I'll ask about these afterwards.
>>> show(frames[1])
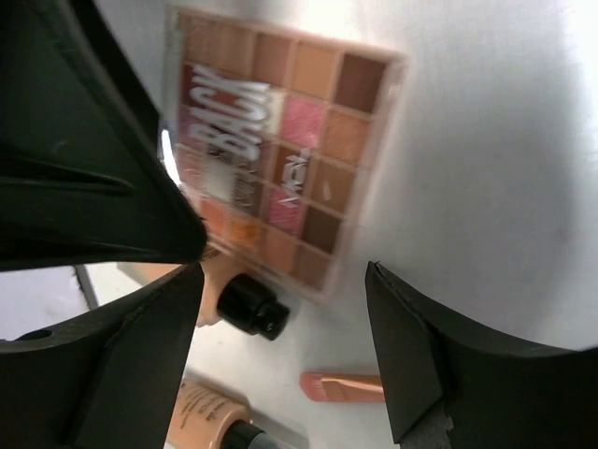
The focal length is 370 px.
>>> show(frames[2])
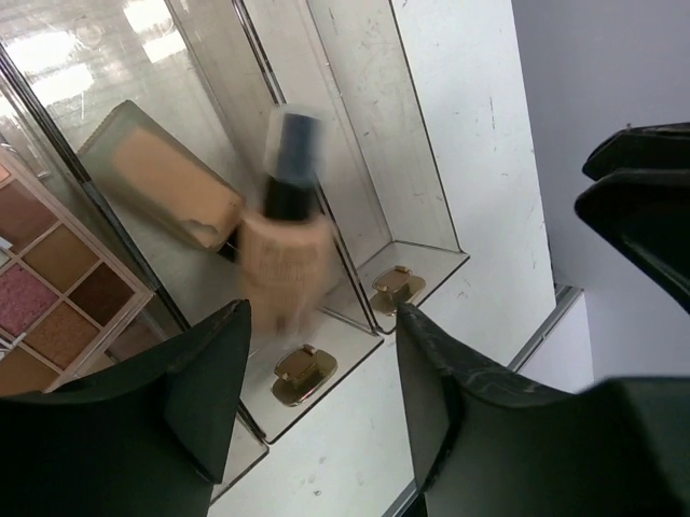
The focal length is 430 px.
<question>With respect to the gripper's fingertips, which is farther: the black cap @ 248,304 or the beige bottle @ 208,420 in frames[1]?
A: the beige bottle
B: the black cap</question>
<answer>A</answer>
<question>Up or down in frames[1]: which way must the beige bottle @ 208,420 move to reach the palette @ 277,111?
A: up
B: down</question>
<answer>A</answer>
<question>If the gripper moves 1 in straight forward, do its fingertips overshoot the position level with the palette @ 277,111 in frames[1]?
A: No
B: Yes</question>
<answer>A</answer>
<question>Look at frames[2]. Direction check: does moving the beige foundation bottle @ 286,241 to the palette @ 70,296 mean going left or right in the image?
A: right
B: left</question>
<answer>B</answer>
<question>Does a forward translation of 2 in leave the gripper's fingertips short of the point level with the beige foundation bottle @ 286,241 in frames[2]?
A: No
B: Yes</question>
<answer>A</answer>
